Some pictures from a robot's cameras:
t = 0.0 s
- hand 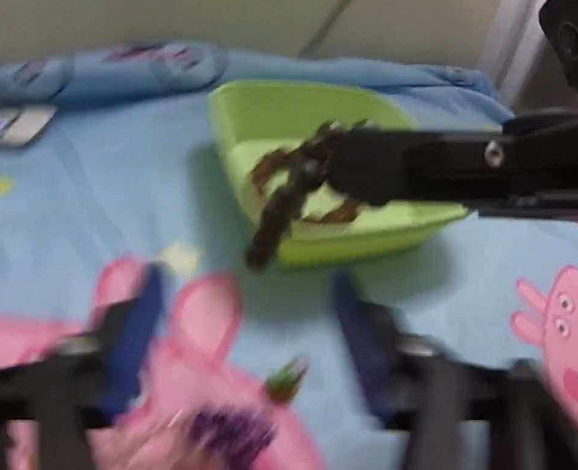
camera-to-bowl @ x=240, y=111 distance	292 mm
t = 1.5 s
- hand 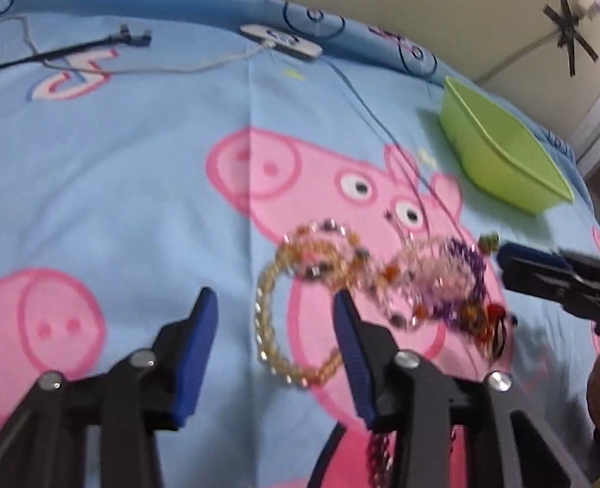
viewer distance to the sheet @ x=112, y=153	165 mm
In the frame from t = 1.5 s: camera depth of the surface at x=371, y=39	348 mm
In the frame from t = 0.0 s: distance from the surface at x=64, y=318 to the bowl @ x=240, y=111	207 mm
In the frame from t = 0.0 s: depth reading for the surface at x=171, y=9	296 mm
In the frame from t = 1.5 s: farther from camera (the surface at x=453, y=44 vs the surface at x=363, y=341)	The surface at x=453, y=44
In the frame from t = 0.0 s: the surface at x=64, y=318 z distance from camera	173 mm
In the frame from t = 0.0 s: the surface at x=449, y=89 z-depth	491 mm
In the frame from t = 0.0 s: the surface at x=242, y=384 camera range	180 mm
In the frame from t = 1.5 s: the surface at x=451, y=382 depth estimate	73 mm
